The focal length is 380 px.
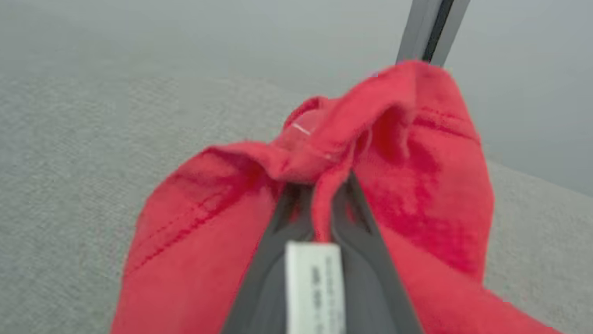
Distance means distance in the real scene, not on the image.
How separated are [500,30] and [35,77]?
47.3 cm

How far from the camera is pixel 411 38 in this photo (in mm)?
495

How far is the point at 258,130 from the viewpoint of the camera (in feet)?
0.883

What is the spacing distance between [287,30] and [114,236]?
1.474ft

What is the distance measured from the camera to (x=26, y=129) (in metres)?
0.249

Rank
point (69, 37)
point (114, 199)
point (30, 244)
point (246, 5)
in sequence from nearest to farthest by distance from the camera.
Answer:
point (30, 244), point (114, 199), point (69, 37), point (246, 5)

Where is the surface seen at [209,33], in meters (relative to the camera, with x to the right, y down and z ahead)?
(-0.144, -0.224, 0.640)

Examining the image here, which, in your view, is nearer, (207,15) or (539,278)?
(539,278)

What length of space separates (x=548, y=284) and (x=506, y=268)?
23 mm

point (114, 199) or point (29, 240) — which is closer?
point (29, 240)

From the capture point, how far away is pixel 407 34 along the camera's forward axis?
493 millimetres

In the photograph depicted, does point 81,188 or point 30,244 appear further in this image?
point 81,188

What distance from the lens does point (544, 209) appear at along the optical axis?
242 mm

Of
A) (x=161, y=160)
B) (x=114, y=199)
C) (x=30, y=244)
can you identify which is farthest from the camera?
(x=161, y=160)

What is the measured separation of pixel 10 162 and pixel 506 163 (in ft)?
1.881

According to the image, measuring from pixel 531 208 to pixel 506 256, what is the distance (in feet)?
0.178

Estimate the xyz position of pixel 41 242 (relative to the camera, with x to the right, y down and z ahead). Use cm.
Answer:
(-12.3, 3.6, 19.2)

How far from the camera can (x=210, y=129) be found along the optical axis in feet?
0.872

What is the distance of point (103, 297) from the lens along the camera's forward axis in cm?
17.6

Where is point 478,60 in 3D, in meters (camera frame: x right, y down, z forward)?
(0.235, -0.138, 0.472)

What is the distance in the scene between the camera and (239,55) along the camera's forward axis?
0.640 metres

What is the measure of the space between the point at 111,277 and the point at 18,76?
200mm

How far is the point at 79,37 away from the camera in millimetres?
347
